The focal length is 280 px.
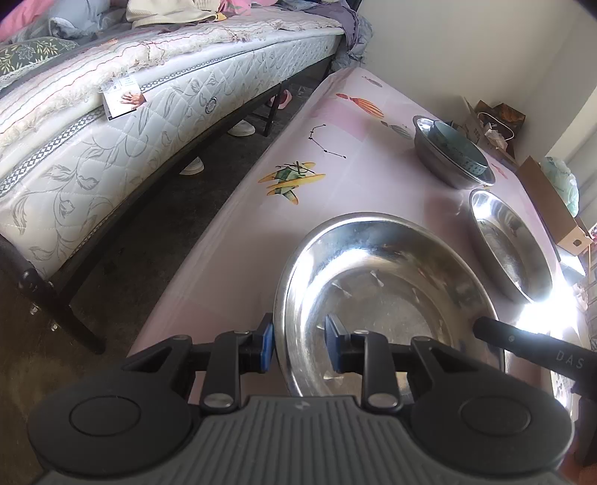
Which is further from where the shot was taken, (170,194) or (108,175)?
(170,194)

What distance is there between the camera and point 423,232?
0.206 meters

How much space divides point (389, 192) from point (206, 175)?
75.1cm

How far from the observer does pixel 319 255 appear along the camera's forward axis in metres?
0.183

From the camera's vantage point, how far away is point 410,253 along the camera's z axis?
21.2 centimetres

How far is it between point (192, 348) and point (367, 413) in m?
0.064

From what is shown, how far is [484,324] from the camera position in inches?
6.85

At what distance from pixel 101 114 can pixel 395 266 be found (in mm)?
413

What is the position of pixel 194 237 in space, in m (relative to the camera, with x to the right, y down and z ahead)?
(-0.299, -0.046, 0.749)

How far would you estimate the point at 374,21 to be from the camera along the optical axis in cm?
131.6

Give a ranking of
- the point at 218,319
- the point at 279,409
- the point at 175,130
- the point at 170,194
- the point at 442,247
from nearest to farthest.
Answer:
the point at 279,409, the point at 218,319, the point at 442,247, the point at 175,130, the point at 170,194

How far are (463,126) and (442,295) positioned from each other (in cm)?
196.1

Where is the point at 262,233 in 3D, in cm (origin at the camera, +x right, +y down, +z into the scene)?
(-3.0, -1.6, 21.9)

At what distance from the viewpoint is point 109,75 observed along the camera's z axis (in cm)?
23.1

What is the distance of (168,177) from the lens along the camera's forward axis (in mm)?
520

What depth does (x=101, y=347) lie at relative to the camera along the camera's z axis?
1.604 ft

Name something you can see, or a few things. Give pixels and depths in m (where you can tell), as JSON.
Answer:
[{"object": "wide steel bowl", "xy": [392, 291], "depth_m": 0.203}, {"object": "quilted mattress", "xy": [112, 131], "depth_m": 0.312}, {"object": "pink table", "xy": [336, 187], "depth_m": 0.277}, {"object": "cardboard box", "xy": [552, 209]}]

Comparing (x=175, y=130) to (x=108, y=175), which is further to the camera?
(x=175, y=130)
